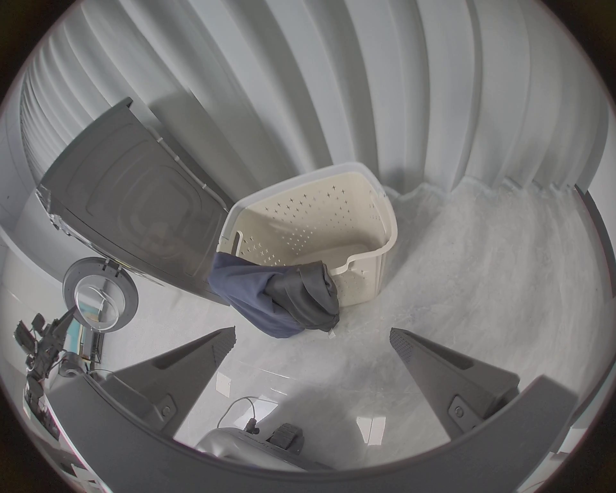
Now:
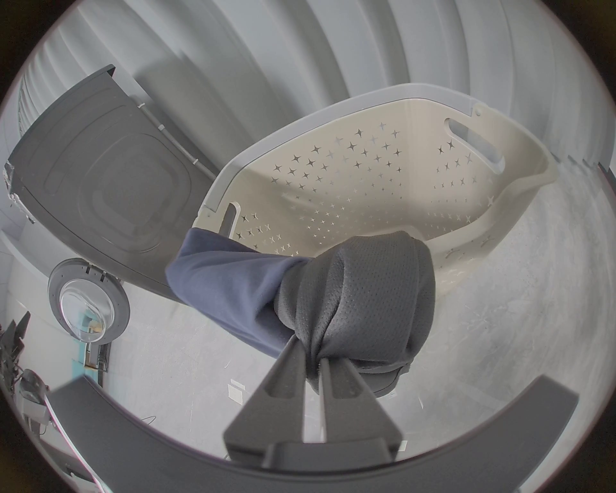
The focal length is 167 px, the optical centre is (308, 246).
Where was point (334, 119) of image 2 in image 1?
[302, 183]
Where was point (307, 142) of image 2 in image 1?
[286, 195]
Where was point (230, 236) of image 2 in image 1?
[236, 254]
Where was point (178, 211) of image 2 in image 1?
[193, 227]
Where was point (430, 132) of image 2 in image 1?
[363, 194]
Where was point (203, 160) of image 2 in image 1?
[210, 183]
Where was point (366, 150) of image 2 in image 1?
[324, 200]
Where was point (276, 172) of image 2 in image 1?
[266, 211]
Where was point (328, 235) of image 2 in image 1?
[302, 248]
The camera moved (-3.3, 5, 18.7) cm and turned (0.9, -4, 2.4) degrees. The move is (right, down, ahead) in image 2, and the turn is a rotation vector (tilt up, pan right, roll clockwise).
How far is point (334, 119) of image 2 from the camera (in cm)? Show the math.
In image 1: (302, 183)
Lens distortion: too large to triangulate
Estimated depth ≈ 22.7 cm
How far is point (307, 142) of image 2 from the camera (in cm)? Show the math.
In image 1: (286, 195)
Lens distortion: too large to triangulate
Estimated depth ≈ 25.5 cm
